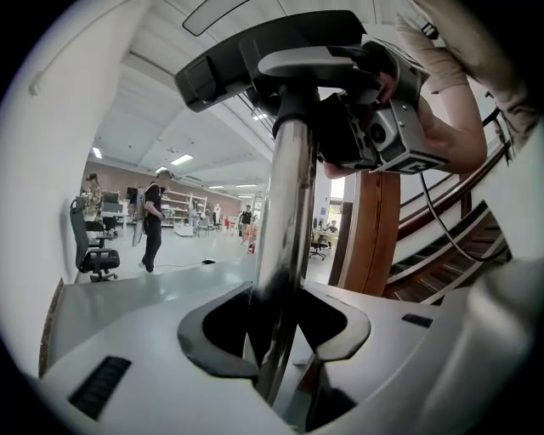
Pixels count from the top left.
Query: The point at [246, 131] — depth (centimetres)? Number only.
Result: 214.3
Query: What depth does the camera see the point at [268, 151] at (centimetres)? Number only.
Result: 291.6
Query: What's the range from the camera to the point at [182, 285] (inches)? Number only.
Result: 47.6
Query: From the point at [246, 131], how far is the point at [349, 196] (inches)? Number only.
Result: 85.4
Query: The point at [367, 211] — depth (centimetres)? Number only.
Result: 38.0
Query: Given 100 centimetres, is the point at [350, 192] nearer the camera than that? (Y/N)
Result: N
